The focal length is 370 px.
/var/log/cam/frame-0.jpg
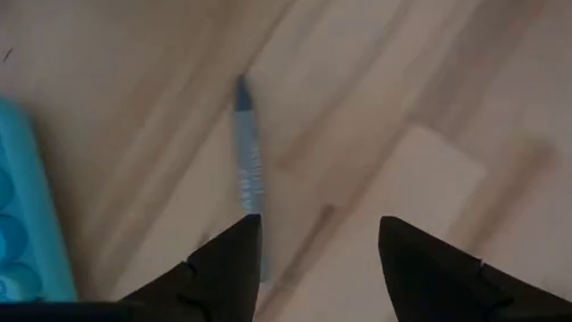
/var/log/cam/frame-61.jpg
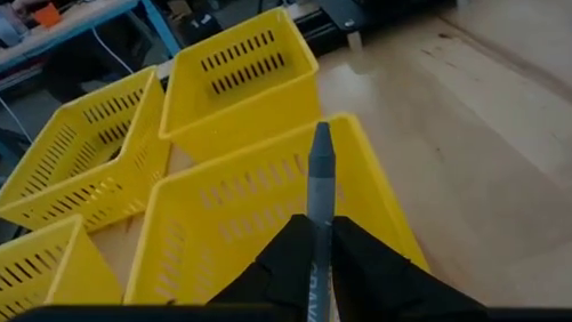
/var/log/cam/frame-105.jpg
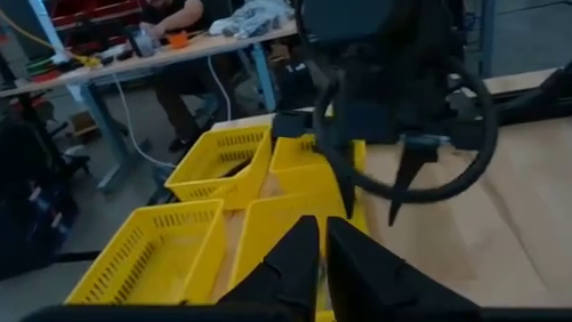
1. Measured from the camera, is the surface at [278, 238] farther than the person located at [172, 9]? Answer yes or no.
no
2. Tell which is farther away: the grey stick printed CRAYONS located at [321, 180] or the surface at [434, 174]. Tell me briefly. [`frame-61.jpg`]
The surface at [434, 174] is further.
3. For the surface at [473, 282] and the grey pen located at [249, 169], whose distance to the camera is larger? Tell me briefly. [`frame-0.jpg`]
The grey pen located at [249, 169] is the farther one.
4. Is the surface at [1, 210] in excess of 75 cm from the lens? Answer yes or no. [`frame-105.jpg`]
yes
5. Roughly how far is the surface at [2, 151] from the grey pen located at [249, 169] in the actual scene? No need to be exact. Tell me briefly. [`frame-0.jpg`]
About 9 cm apart.
